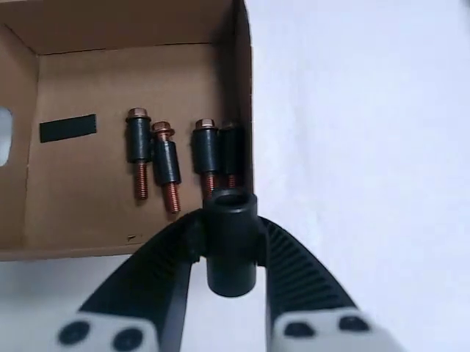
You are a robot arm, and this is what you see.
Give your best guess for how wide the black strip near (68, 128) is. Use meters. 0.017 m.
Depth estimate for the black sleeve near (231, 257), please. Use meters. 0.126 m.
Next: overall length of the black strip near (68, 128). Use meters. 0.047 m.
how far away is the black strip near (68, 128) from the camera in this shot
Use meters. 0.277 m.
